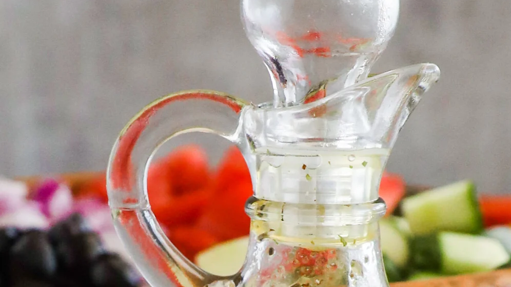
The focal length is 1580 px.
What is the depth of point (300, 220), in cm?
32.9
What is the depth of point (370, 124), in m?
0.329
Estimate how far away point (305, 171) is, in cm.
32.5
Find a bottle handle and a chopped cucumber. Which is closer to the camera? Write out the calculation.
Bottle handle: at (137, 200), depth ~ 34.4 cm
Chopped cucumber: at (458, 253), depth ~ 46.9 cm
Comparison: 34.4 < 46.9
Closer: bottle handle
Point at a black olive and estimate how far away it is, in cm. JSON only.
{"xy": [32, 262], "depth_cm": 43.3}
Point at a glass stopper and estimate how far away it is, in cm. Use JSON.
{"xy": [319, 18], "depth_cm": 32.1}
